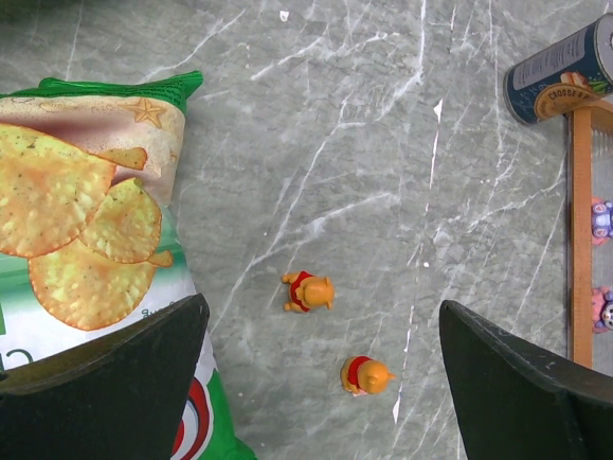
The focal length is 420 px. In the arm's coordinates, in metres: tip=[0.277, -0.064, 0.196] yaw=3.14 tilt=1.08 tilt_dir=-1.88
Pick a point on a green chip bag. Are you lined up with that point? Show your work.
Green chip bag: pixel (95, 211)
Going straight down, the gripper lands at: (210, 304)
Error right in the picture ≈ -0.077 m
Error up in the picture ≈ 0.044 m
Picture right, in the arm's axes = (cos(yaw), sin(yaw)) = (cos(3.14), sin(3.14)) = (-1.000, 0.002)
Picture up, in the arm's axes = (-sin(yaw), cos(yaw)) = (-0.002, -1.000)
Move = error right × picture right + error up × picture up = -0.077 × (-1.000, 0.002) + 0.044 × (-0.002, -1.000) = (0.077, -0.044) m
Goal = tip + move = (0.277, -0.064) + (0.077, -0.044) = (0.354, -0.108) m
Length of the move = √(0.077² + (-0.044)²) = 0.089 m
Lined up (within 0.02 m)? 0.089 ≥ 0.02, so no
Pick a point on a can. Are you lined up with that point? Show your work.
Can: pixel (573, 69)
Going straight down, the gripper lands at: (210, 304)
Error right in the picture ≈ 0.316 m
Error up in the picture ≈ 0.234 m
Picture right, in the arm's axes = (cos(yaw), sin(yaw)) = (cos(3.14), sin(3.14)) = (-1.000, 0.002)
Picture up, in the arm's axes = (-sin(yaw), cos(yaw)) = (-0.002, -1.000)
Move = error right × picture right + error up × picture up = 0.316 × (-1.000, 0.002) + 0.234 × (-0.002, -1.000) = (-0.316, -0.233) m
Goal = tip + move = (0.277, -0.064) + (-0.316, -0.233) = (-0.039, -0.297) m
Length of the move = √((-0.316)² + (-0.233)²) = 0.393 m
Lined up (within 0.02 m)? 0.393 ≥ 0.02, so no
